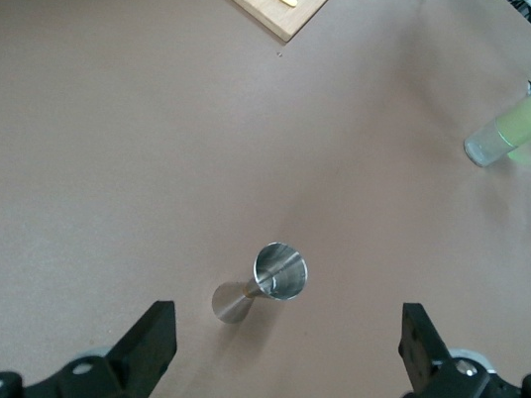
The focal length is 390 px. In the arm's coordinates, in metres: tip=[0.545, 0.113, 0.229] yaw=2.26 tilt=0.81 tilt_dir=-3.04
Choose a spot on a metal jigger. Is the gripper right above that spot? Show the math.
Metal jigger: at (278, 279)
Spot straight below the gripper: (171, 360)
Offset right in the picture ~ 0.060 m
Offset up in the picture ~ 0.056 m
Picture right, in the arm's axes = (cos(yaw), sin(yaw)) = (cos(2.26), sin(2.26)) = (-0.636, 0.772)
Picture up, in the arm's axes = (-sin(yaw), cos(yaw)) = (-0.772, -0.636)
Move = offset right * picture right + offset up * picture up = 0.060 * (-0.636, 0.772) + 0.056 * (-0.772, -0.636) = (-0.081, 0.011) m
Target = tip + move = (0.545, 0.113) + (-0.081, 0.011) = (0.464, 0.124) m
Length of the move = sqrt((-0.081)**2 + 0.011**2) = 0.082 m
Lined up (within 0.02 m)? 0.082 >= 0.02, so no
